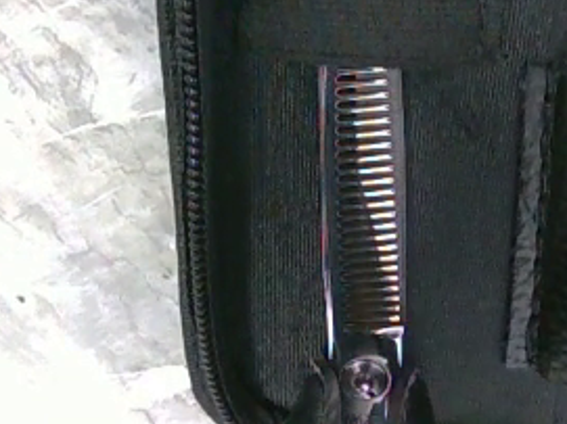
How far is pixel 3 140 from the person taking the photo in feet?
0.473

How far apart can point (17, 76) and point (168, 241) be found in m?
0.035

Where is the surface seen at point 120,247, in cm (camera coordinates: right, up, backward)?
(-2.8, -0.7, -15.0)

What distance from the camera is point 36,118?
0.142 meters

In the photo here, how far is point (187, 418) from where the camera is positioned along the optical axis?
0.541 feet

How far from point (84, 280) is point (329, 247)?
0.047 m

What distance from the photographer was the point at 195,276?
0.468 feet

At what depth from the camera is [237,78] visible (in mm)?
129

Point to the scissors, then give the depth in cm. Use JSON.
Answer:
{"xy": [367, 195], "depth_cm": 13.3}

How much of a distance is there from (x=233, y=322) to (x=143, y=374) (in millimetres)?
26

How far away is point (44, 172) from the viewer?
146 millimetres

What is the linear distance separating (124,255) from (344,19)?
0.194 feet

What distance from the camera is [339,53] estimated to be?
0.403 ft

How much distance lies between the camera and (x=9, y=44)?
137 mm

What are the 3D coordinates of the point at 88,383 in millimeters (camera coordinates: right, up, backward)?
(-38, -34, -164)

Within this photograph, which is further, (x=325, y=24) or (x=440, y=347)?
(x=440, y=347)

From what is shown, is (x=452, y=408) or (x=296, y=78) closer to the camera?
(x=296, y=78)
